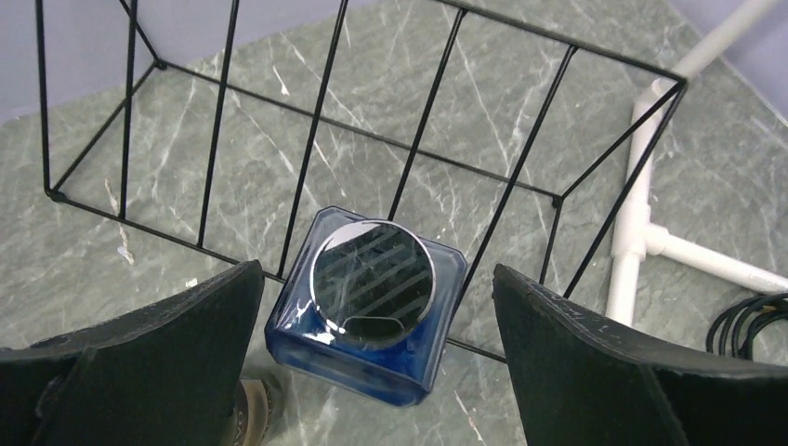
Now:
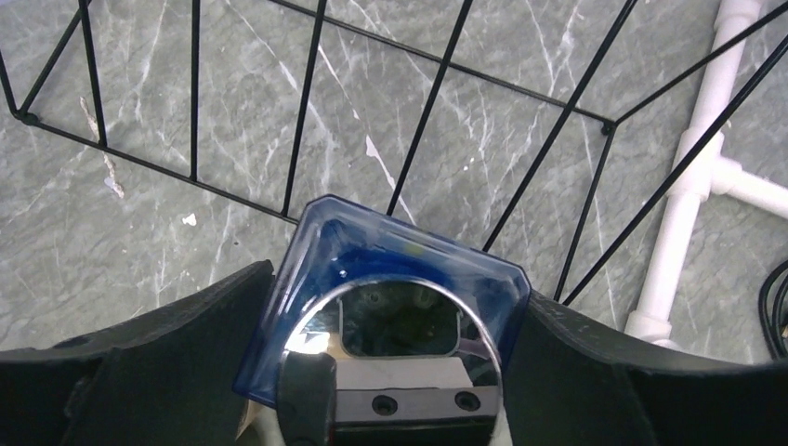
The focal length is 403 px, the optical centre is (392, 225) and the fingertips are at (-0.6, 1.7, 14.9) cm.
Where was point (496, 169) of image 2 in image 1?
[465, 237]
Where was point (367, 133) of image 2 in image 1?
[353, 208]
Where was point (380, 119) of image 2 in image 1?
[364, 196]
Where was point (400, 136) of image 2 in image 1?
[381, 210]
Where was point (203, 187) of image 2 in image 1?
[207, 253]
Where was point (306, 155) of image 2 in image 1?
[299, 227]
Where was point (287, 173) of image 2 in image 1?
[283, 242]
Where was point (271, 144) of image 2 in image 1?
[269, 217]
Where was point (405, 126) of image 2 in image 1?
[385, 202]
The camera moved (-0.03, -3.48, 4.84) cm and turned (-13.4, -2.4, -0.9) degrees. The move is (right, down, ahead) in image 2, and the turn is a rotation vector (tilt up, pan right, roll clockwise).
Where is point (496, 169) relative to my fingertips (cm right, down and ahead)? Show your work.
Match in image 1: (465, 237)
Lens distortion: small
Corrected for the turn = (465, 237) rotated by (13.4, 2.4, 0.9) degrees = (485, 143)
Shift in y = 143 − 169 = -26 px
Pixels from centre = 143 − 225 = -82 px
Depth = (focal length × move down − pixels from centre × move ahead) / shift = (403 × (-3.48) − (-82) × 4.84) / (-26) = (-1402.44 − (-396.88)) / (-26) = -1005.56 / (-26) = 38.7 cm
Right of the camera = (x − centre x) × depth / focal length = (496 − 392) × 38.7 / 403 = 10.0 cm
Down from the camera = (y − centre y) × depth / focal length = (169 − 225) × 38.7 / 403 = -5.4 cm
Offset = (right, down, depth) − fingertips = (10.0, -5.4, 38.7) − (-0.6, 1.7, 14.9) = (10.6, -7.1, 23.8) cm
If I closed now, would that point be between the fingertips? no
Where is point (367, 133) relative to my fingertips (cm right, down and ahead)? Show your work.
Match in image 1: (353, 208)
Lens distortion: small
Corrected for the turn = (353, 208) rotated by (13.4, 2.4, 0.9) degrees = (370, 111)
Shift in y = 111 − 133 = -22 px
Pixels from centre = 111 − 225 = -114 px
Depth = (focal length × move down − pixels from centre × move ahead) / shift = (403 × (-3.48) − (-114) × 4.84) / (-22) = (-1402.44 − (-551.76)) / (-22) = -850.68 / (-22) = 38.7 cm
Right of the camera = (x − centre x) × depth / focal length = (367 − 392) × 38.7 / 403 = -2.4 cm
Down from the camera = (y − centre y) × depth / focal length = (133 − 225) × 38.7 / 403 = -8.8 cm
Offset = (right, down, depth) − fingertips = (-2.4, -8.8, 38.7) − (-0.6, 1.7, 14.9) = (-1.8, -10.5, 23.8) cm
If I closed now, would that point be between the fingertips? no
